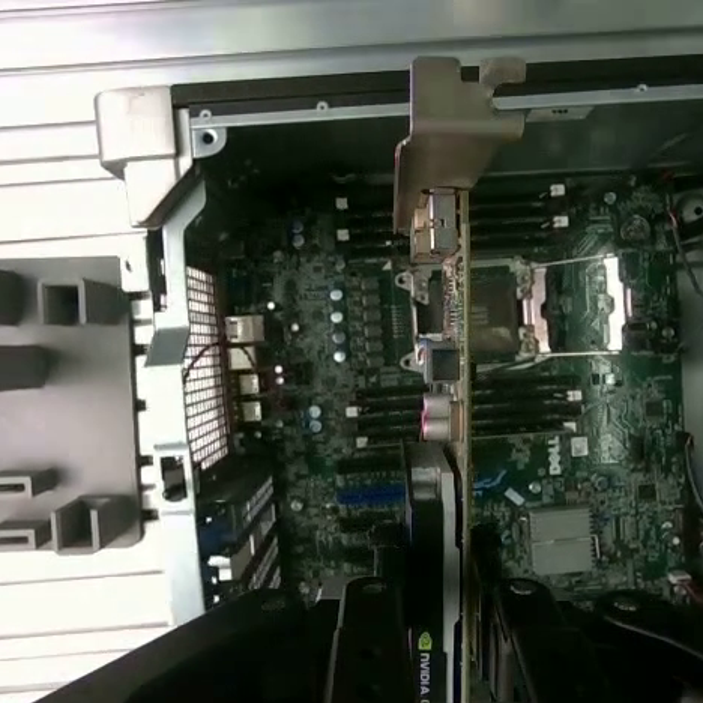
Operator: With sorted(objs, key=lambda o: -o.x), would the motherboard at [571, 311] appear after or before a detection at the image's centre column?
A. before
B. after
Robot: A.
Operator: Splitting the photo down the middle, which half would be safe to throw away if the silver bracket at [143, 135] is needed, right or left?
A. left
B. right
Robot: B.
